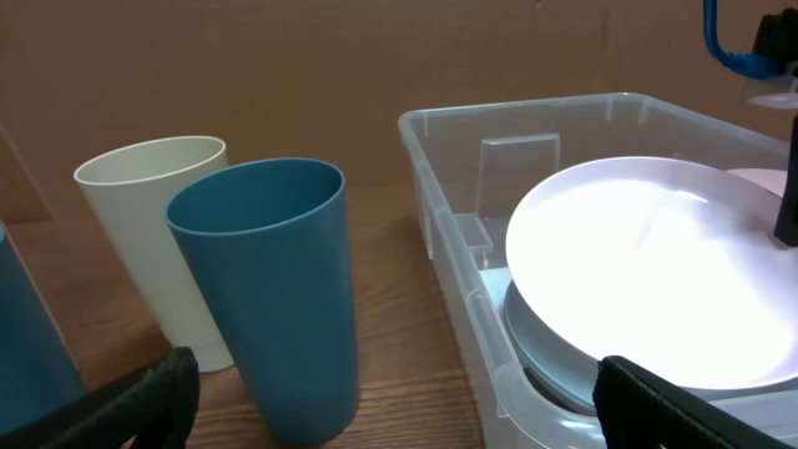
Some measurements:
Which one's nearer to the gripper jaws — the dark cup near 264,212 or the container near 486,149?
dark cup

